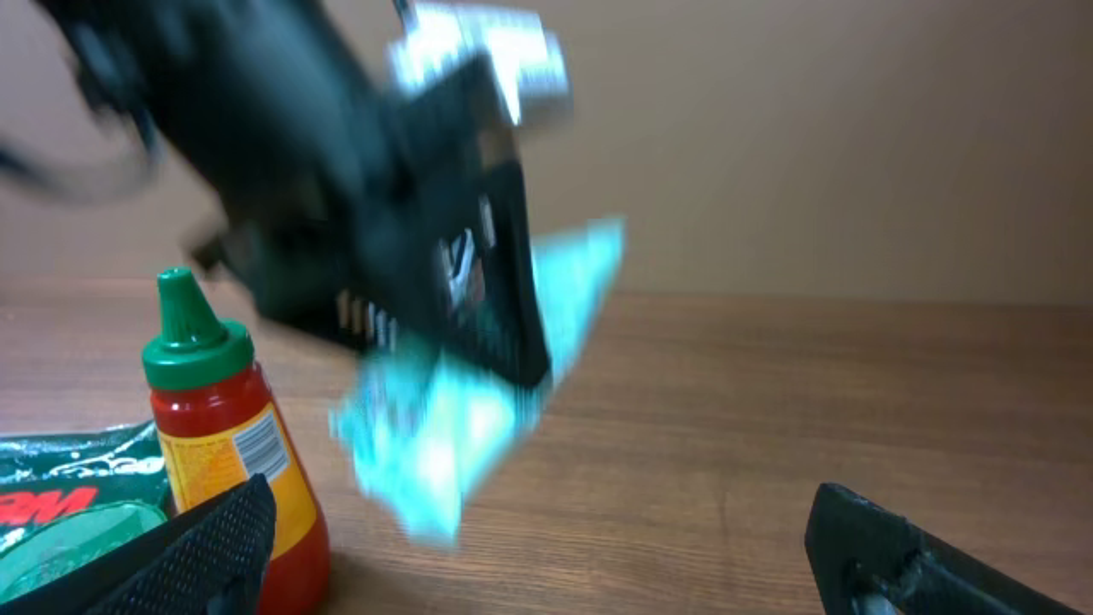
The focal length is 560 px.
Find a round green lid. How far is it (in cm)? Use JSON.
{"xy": [198, 351], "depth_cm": 22.0}
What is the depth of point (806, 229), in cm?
57.9
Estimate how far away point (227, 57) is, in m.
0.13
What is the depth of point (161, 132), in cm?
14.6
